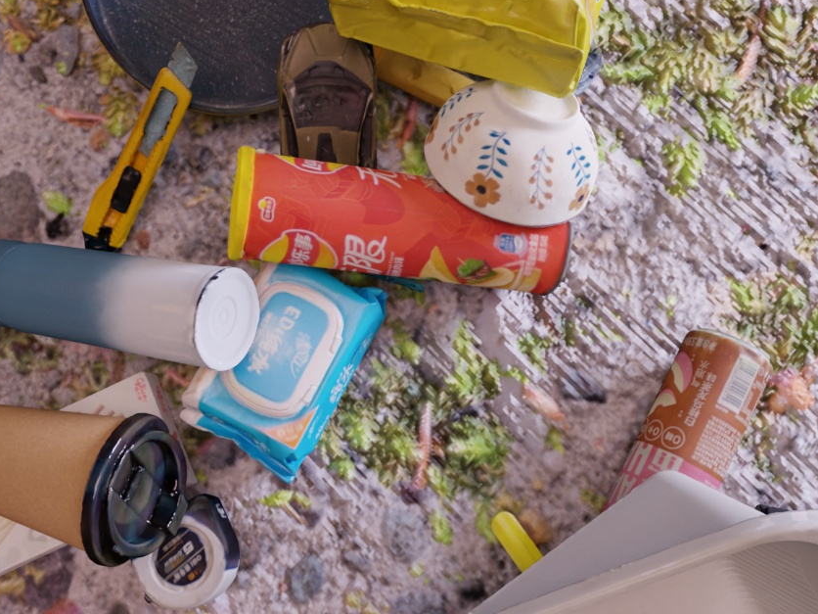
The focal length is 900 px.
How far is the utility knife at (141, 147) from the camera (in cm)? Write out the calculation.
Opposite edges: (187, 50), (93, 249)
Actual span across the view ≈ 15.3 cm
Span in the image = √((187 − 93)² + (249 − 50)²) = 220 px
Distance from the camera = focal length × actual span ÷ span in the image = 900 × 15.3 ÷ 220 = 62.6 cm
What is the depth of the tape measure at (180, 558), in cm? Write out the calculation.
Opposite edges: (227, 515), (147, 601)
Actual span across the view ≈ 7.8 cm
Span in the image = √((227 − 147)² + (601 − 515)²) = 117 px
Distance from the camera = focal length × actual span ÷ span in the image = 900 × 7.8 ÷ 117 = 60.0 cm
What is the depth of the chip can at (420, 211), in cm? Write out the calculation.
Opposite edges: (230, 202), (570, 239)
Actual span across the view ≈ 22.2 cm
Span in the image = √((570 − 230)² + (239 − 202)²) = 342 px
Distance from the camera = focal length × actual span ÷ span in the image = 900 × 22.2 ÷ 342 = 58.4 cm
